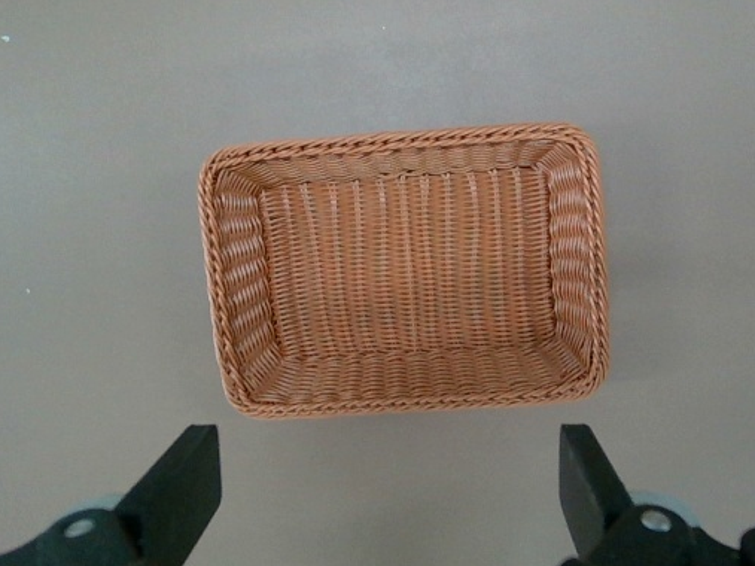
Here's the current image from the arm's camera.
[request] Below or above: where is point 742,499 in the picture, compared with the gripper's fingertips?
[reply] In the picture, point 742,499 is below the gripper's fingertips.
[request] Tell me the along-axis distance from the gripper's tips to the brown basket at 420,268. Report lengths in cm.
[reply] About 39 cm along the axis.
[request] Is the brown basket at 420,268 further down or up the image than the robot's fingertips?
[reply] The brown basket at 420,268 is further up in the image.
